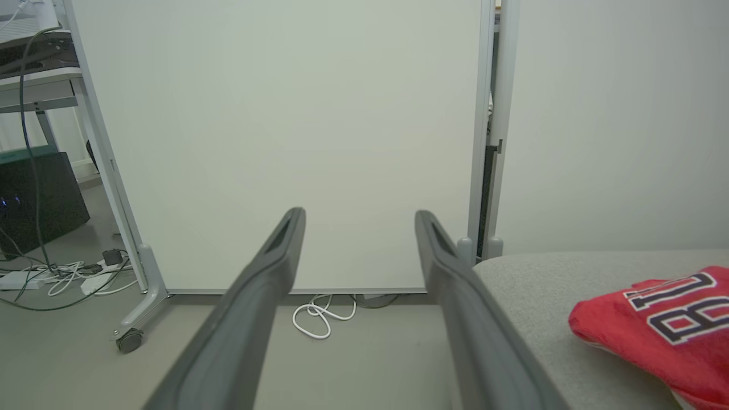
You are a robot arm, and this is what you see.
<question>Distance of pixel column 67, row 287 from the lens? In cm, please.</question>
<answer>104.8</answer>
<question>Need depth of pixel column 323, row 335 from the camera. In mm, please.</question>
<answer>772</answer>
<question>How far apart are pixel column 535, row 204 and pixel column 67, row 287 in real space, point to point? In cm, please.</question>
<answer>167.9</answer>
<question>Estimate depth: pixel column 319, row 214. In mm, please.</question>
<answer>758</answer>
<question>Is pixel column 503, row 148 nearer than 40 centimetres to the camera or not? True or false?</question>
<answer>False</answer>
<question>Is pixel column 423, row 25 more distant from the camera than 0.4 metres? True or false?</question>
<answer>True</answer>
